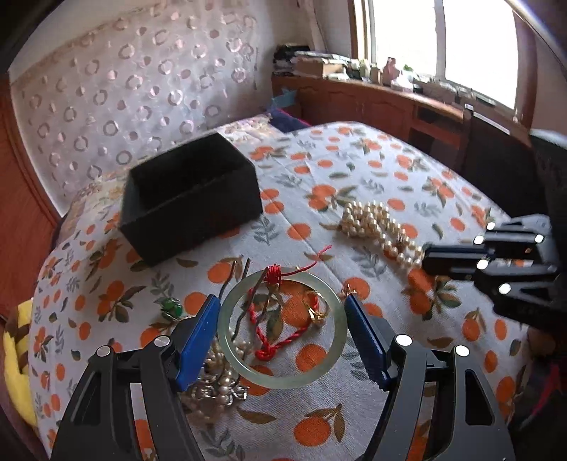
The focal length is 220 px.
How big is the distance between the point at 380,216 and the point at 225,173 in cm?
19.1

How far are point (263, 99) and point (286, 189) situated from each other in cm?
210.7

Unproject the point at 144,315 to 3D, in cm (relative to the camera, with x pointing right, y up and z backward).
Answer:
(-11.7, -6.2, -14.8)

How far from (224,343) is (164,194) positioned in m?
0.223

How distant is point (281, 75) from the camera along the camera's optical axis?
1648 mm

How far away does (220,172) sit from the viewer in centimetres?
26.6

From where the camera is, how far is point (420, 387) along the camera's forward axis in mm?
45

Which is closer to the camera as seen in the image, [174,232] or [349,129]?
[174,232]

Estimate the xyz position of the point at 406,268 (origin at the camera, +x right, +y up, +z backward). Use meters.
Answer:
(0.103, -0.023, -0.160)

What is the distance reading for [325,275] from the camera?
0.164m

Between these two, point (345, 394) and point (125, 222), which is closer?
point (345, 394)

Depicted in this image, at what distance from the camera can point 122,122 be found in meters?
1.265

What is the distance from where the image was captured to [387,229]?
0.602 feet

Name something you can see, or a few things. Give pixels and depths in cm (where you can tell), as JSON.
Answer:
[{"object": "pale green jade bangle", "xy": [281, 328]}, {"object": "gold ring", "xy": [315, 311]}, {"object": "silver brooch", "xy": [216, 387], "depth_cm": 10.5}, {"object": "open black box", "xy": [191, 198], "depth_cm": 16.0}]

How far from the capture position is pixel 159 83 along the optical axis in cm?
124.9

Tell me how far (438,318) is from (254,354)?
0.136m

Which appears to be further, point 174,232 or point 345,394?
point 174,232

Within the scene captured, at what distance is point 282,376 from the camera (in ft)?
0.384
